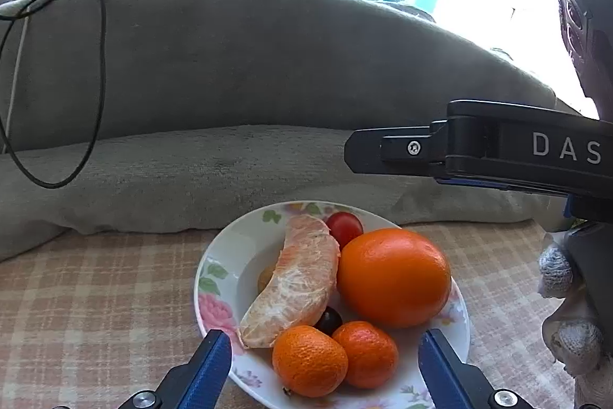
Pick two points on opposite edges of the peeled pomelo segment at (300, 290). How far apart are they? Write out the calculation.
Real size ≈ 3.6 cm
Edges: (271, 277), (327, 303)
Size in the image = √((327 − 271)² + (303 − 277)²) = 62 px
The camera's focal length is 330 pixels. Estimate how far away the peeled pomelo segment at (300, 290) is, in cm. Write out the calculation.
Distance from the camera = focal length × real size / size in the image = 330 × 3.6 / 62 = 19.2 cm
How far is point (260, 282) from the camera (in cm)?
20.5
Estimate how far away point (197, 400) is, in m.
0.08
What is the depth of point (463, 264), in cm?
30.5
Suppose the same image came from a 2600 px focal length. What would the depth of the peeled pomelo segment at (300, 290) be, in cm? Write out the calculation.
Distance from the camera = focal length × real size / size in the image = 2600 × 3.6 / 62 = 151.0 cm
